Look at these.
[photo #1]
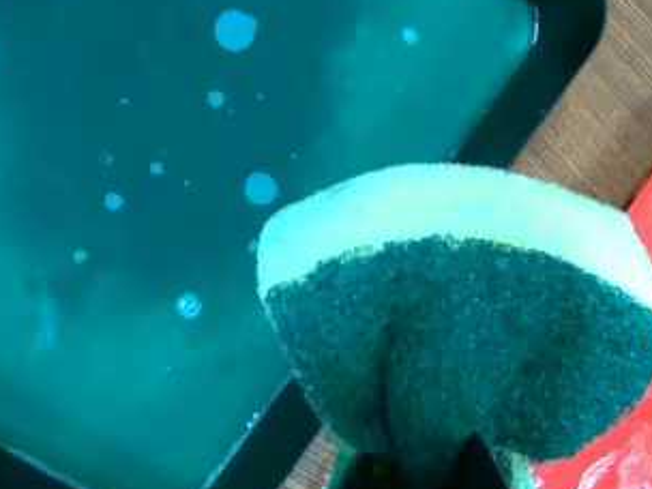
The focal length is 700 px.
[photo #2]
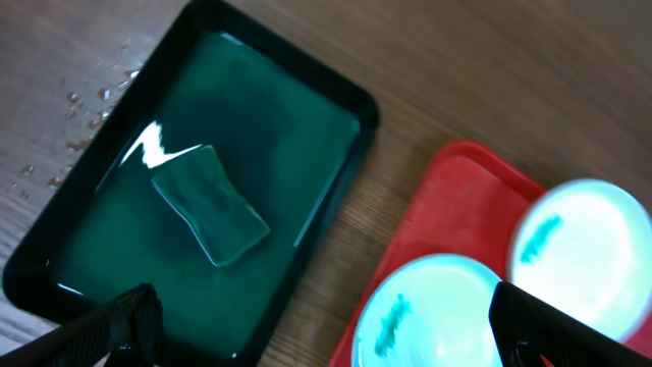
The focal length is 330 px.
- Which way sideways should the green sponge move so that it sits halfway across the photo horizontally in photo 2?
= right
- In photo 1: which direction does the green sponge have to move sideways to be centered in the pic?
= left
